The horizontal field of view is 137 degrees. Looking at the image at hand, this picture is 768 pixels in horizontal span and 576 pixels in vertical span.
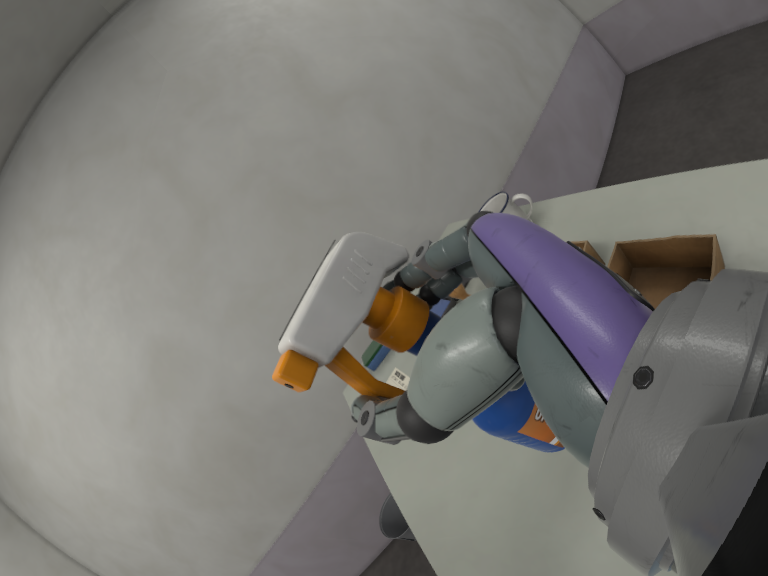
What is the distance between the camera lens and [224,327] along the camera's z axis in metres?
1.07

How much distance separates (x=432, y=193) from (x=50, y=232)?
5.455 ft

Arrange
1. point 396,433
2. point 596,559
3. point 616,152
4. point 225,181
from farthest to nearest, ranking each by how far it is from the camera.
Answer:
point 616,152 → point 225,181 → point 596,559 → point 396,433

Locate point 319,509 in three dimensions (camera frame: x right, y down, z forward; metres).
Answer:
(-0.292, 1.004, 1.195)

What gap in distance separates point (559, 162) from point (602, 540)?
1.74m

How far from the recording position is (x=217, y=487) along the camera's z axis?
3.508 ft

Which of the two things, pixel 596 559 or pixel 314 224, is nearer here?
pixel 596 559

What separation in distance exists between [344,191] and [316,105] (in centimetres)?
38.0

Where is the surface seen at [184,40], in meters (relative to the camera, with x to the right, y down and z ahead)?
(-0.868, -1.076, 0.907)

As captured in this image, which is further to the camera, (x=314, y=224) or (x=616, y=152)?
(x=616, y=152)

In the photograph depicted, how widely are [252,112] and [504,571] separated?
1.41 metres

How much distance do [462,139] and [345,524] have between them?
1863mm

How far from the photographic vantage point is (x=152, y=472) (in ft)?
3.21

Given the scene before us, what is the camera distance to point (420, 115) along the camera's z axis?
1.23m

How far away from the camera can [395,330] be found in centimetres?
16.2

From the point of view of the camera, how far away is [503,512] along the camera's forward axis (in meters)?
0.27

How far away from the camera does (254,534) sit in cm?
111.9

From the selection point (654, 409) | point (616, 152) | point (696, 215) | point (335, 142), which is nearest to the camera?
point (654, 409)

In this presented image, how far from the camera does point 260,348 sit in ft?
3.63

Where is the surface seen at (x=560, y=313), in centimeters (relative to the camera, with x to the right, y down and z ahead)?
(3.8, 0.6, 6.2)

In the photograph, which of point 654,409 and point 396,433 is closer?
point 654,409

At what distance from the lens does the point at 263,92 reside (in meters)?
1.04

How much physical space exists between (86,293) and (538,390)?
4.798 ft
